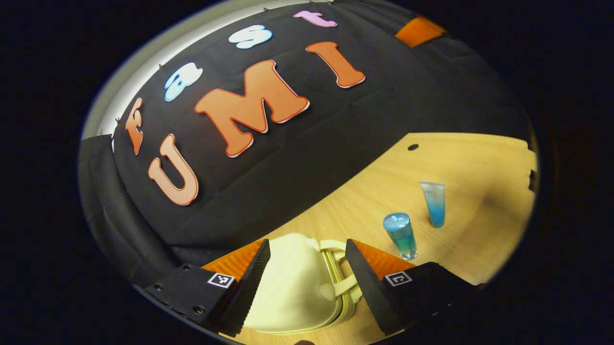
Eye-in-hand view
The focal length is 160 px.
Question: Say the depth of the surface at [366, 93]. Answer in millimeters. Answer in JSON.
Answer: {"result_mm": 540}

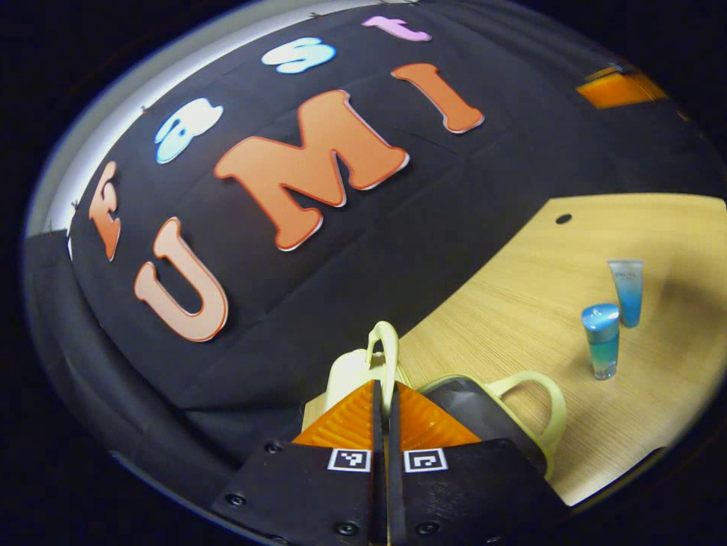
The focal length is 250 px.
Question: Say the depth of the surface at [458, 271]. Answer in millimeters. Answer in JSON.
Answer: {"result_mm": 624}

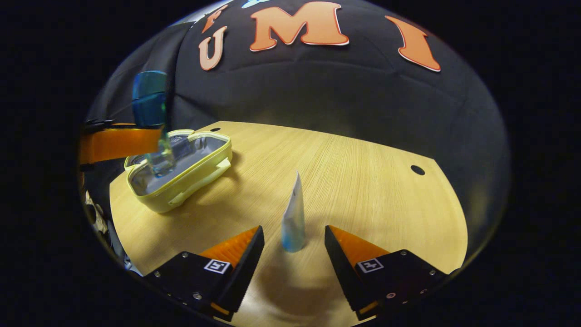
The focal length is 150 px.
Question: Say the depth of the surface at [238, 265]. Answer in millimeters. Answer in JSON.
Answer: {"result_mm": 71}

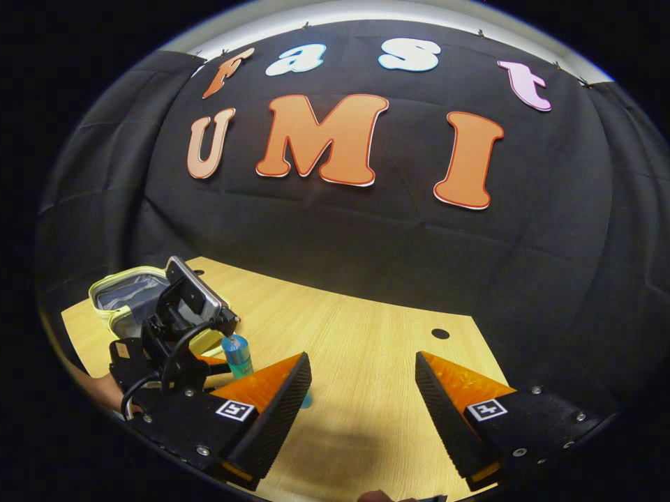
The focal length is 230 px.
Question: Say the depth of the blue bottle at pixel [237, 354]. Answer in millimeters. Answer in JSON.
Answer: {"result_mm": 245}

